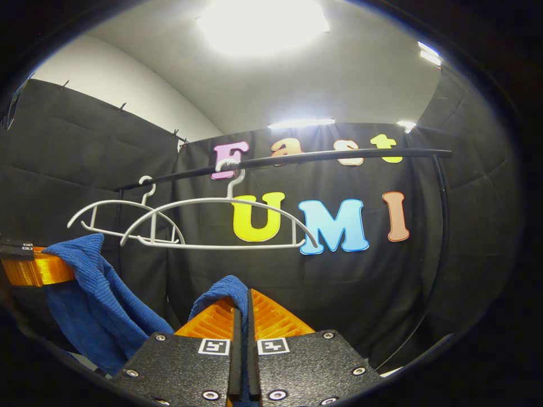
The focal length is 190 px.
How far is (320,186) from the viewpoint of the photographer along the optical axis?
98.5 centimetres

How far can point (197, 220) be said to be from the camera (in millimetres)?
1059

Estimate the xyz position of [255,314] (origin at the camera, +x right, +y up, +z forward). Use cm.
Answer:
(-0.7, -7.8, 9.4)

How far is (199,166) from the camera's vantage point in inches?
47.35

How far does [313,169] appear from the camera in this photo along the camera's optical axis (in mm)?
1038

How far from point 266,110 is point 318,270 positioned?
8.745 feet

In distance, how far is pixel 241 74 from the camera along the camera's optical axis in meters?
1.736

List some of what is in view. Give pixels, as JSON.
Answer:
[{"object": "blue garment", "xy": [225, 291]}]

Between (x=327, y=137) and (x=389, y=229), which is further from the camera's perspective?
(x=327, y=137)

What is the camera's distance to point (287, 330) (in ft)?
0.247

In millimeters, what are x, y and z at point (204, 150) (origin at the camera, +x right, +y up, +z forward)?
(-493, 464, 1253)

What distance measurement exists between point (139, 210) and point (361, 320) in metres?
1.466

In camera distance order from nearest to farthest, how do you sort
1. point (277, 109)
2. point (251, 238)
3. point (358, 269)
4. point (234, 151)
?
point (358, 269) → point (251, 238) → point (234, 151) → point (277, 109)

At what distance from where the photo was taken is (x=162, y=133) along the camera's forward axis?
114.7cm

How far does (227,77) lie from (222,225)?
2.124 meters

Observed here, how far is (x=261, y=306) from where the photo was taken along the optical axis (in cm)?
10.5

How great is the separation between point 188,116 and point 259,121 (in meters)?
1.208

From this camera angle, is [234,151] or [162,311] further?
[234,151]
